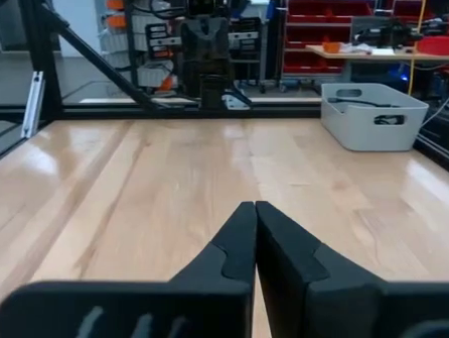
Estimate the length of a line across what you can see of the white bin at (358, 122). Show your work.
Real size: about 18.4 cm
Edge pixels: (321, 117), (424, 117)
Size in the image = 424 - 321 = 103 px
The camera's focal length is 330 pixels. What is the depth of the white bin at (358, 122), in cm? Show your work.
Distance = focal length * real size / size in the image = 330 * 18.4 / 103 = 59.0 cm
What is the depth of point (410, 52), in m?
2.459
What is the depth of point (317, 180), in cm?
47.4
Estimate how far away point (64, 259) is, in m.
0.318
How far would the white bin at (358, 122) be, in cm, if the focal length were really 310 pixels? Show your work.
Distance = focal length * real size / size in the image = 310 * 18.4 / 103 = 55.4 cm
